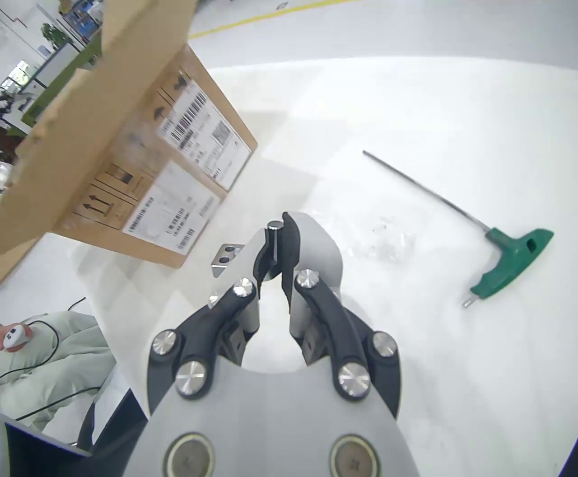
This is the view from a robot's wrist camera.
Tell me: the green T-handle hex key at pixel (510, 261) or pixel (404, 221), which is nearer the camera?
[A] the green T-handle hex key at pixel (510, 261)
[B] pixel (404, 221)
[A]

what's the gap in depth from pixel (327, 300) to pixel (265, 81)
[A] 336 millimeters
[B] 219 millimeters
[A]

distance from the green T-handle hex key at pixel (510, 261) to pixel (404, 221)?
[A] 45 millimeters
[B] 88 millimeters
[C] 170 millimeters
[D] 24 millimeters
[B]

